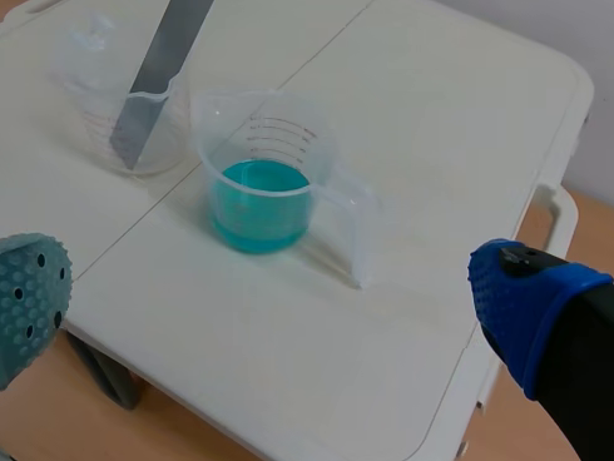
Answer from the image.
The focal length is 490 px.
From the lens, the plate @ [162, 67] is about 37 centimetres away.
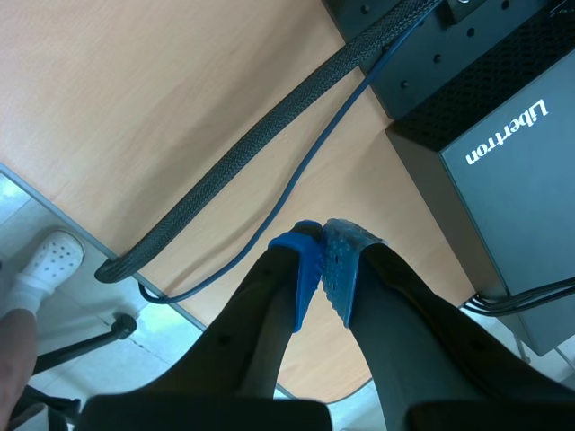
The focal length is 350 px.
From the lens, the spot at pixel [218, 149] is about 26 centimetres away.
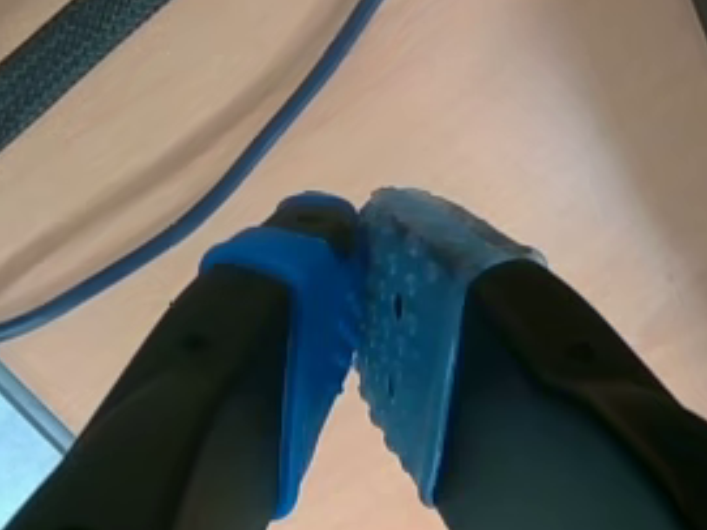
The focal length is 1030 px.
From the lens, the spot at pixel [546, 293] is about 10 centimetres away.
